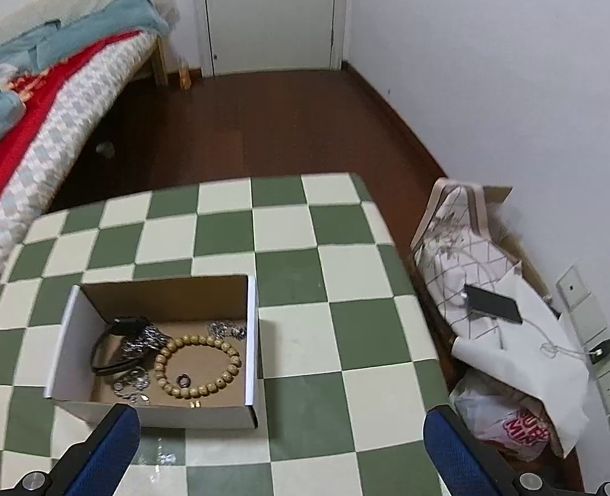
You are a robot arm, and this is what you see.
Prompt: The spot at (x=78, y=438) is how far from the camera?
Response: approximately 24.3 cm

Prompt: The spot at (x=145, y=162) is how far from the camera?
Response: approximately 134.3 cm

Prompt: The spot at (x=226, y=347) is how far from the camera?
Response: approximately 31.8 cm

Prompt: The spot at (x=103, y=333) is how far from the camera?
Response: approximately 29.1 cm

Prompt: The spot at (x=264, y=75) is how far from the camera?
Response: approximately 207.6 cm

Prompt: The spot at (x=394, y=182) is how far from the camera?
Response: approximately 130.4 cm

